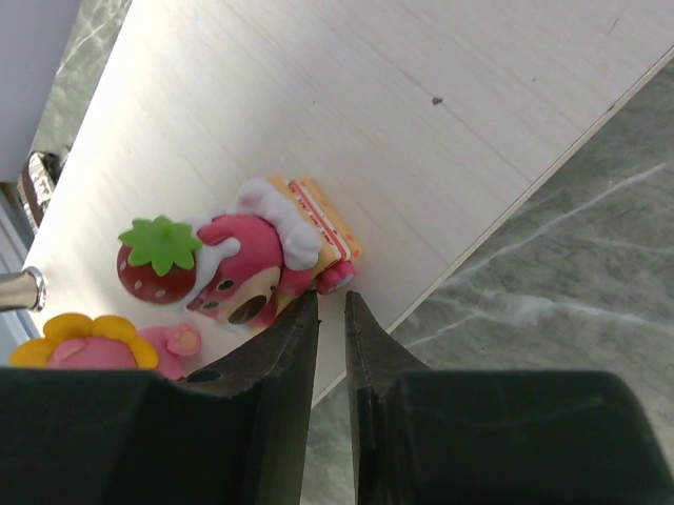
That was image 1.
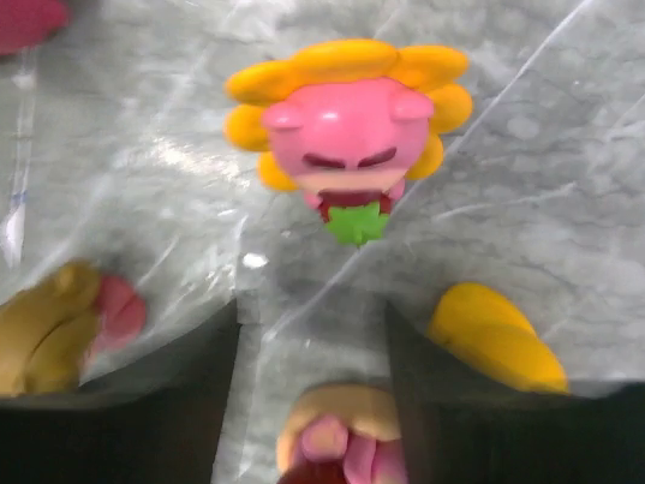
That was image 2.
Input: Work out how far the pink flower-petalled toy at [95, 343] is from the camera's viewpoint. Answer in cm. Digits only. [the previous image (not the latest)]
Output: 16.5
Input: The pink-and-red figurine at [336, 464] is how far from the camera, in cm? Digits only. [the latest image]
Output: 15.7
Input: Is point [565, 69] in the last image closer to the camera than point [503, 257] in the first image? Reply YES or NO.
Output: YES
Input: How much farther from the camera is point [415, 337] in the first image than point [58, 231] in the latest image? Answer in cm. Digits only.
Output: 4.3
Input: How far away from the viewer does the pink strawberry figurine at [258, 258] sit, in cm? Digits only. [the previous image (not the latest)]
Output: 12.2
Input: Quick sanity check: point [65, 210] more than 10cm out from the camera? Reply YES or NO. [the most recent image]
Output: YES
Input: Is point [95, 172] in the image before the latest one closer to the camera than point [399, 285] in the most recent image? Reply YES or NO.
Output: NO
